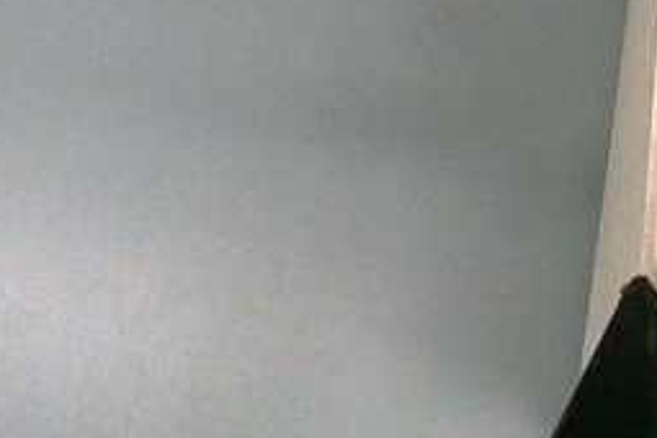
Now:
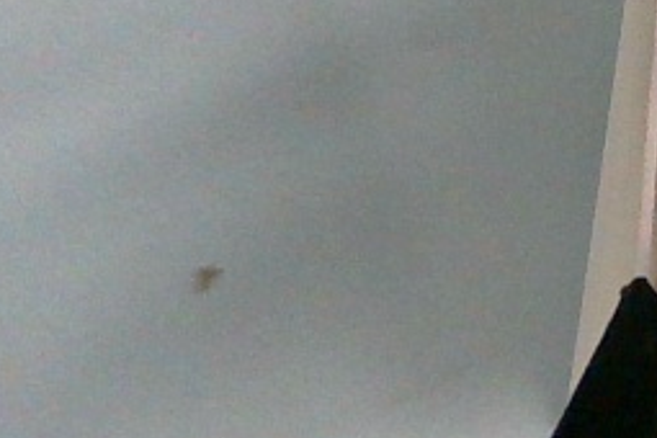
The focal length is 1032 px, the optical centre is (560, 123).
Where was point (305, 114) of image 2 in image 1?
[281, 40]
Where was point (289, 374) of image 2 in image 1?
[263, 329]
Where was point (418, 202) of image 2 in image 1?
[407, 139]
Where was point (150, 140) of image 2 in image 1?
[106, 66]
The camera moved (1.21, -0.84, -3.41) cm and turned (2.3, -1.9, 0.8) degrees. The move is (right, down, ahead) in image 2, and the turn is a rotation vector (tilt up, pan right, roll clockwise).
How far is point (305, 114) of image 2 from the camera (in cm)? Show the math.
In image 1: (281, 40)
Lens distortion: small
With the camera's turn undone = (281, 40) rotated by (-2.3, 1.9, -0.8) degrees = (317, 86)
Parallax in y = 86 - 114 = -28 px
Pixels from centre = 86 - 123 = -37 px
Depth = (focal length × move down - pixels from centre × move ahead) / parallax = (1032 × (-0.84) - (-37) × (-3.41)) / (-28) = (-866.88 - 126.17) / (-28) = -993.05 / (-28) = 35.5 cm
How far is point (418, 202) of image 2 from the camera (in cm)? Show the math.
In image 1: (407, 139)
Lens distortion: small
With the camera's turn undone = (407, 139) rotated by (-2.3, 1.9, -0.8) degrees = (442, 182)
Parallax in x = 442 - 418 = 24 px
Pixels from centre = 442 - 560 = -118 px
Depth = (focal length × move right - pixels from centre × move ahead) / parallax = (1032 × 1.21 - (-118) × (-3.41)) / 24 = (1248.72 - 402.38) / 24 = 846.34 / 24 = 35.3 cm
